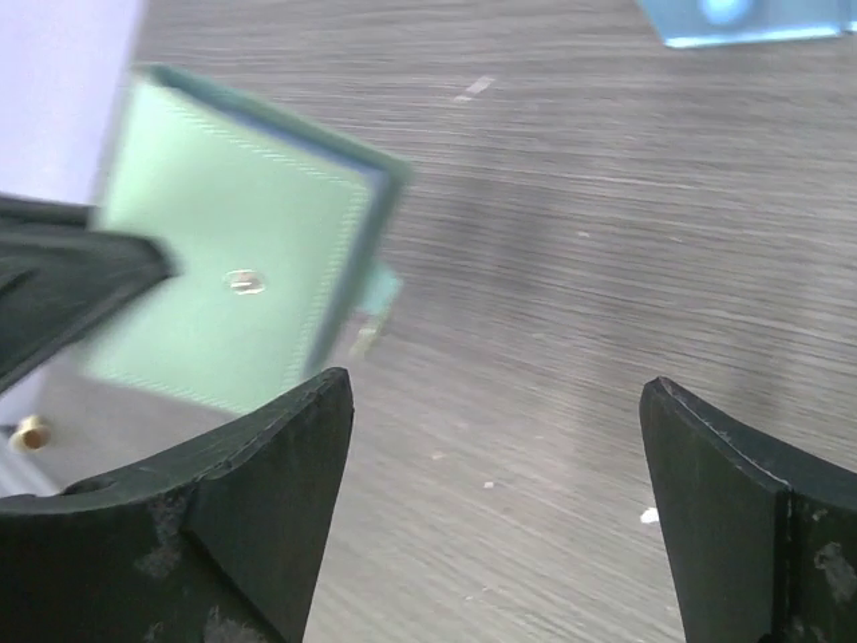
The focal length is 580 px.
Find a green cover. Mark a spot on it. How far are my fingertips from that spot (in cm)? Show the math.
Where the fingertips would meet: pixel (494, 389), depth ≈ 14.9 cm
Green cover: pixel (253, 204), depth ≈ 17.0 cm
Ahead = object depth − fingertip depth = 17.0 − 14.9 = 2.1 cm
Right of the fingertips ≈ -7.2 cm
Down from the fingertips ≈ -5.2 cm
Distance = √(ahead² + right² + down²) = √(2.1² + (-7.2)² + (-5.2)²) = 9.1 cm
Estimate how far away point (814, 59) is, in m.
0.235
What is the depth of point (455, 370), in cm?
30.6
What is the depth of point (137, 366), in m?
0.191
